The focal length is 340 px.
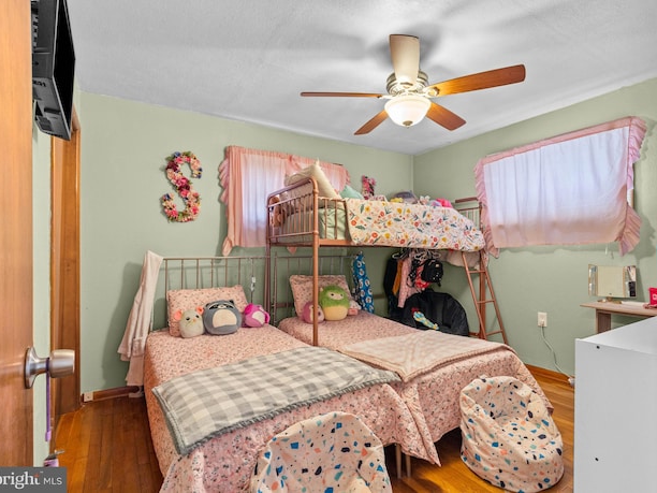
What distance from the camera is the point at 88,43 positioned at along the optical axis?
2045mm

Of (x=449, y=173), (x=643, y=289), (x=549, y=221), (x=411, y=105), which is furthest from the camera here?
(x=449, y=173)

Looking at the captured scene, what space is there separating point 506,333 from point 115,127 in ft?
13.3

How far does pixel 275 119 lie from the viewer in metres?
3.21

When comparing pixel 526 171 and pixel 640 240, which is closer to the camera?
pixel 640 240

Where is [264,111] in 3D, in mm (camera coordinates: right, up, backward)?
(-572, 1211, -3020)

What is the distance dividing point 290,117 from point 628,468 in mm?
3156

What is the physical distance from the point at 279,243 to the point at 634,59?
293 centimetres

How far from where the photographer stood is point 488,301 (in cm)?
339

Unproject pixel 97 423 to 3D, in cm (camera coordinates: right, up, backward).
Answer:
(-159, -122, -233)

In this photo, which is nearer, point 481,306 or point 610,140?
point 610,140

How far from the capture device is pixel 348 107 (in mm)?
2958

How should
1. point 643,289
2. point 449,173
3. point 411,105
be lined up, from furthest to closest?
1. point 449,173
2. point 643,289
3. point 411,105

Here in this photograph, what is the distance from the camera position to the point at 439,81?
2481 mm

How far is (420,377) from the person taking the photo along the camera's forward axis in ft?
6.15

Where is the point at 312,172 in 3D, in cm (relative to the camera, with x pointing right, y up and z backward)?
(-12, 58, -264)

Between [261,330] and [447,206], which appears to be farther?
[447,206]

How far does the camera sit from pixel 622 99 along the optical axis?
8.61 ft

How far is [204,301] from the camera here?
9.29ft

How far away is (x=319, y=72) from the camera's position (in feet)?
7.79

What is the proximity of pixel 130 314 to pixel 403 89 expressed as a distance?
262cm

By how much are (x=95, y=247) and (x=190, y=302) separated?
855mm

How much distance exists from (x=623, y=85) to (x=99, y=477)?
4335 mm
